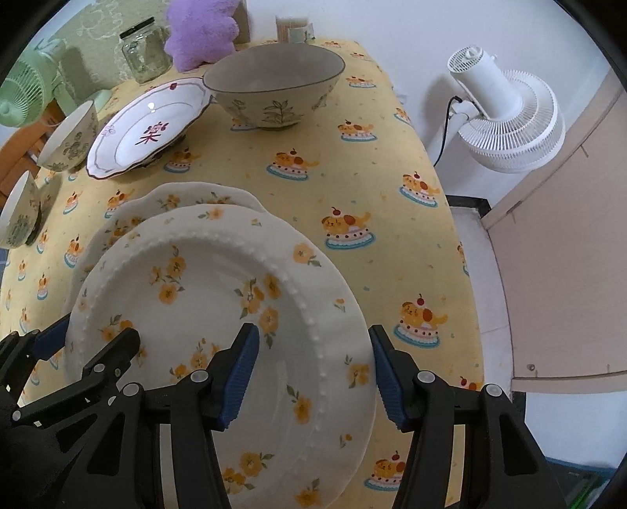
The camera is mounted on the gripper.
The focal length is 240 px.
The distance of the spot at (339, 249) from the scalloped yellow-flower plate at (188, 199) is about 4.5 in.
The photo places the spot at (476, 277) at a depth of 36.6 in.
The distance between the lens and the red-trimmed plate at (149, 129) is 8.4 in.
